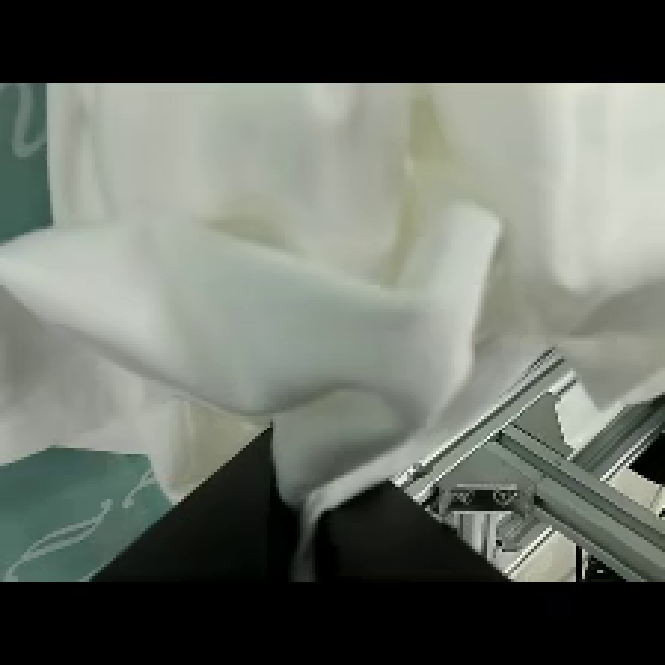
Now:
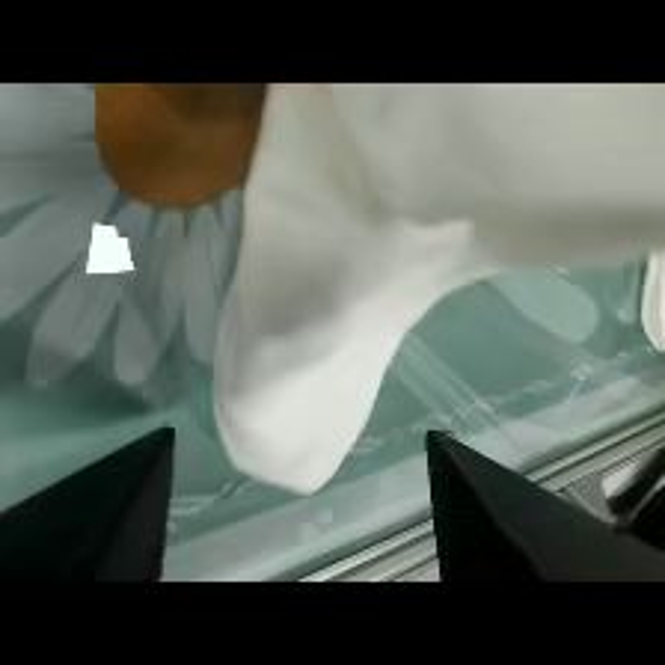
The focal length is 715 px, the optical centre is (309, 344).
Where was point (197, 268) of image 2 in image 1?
out of view
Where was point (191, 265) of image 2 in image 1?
out of view
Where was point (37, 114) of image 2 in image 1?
out of view
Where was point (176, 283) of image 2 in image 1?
out of view
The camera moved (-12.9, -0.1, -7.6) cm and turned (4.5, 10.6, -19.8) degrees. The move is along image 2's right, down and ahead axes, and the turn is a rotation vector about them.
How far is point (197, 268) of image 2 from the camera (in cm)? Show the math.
Same point in image 1: out of view, so can't triangulate
Depth by eye ≈ 15.3 cm
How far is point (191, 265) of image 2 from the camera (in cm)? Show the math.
Same point in image 1: out of view, so can't triangulate
Depth by eye ≈ 15.1 cm
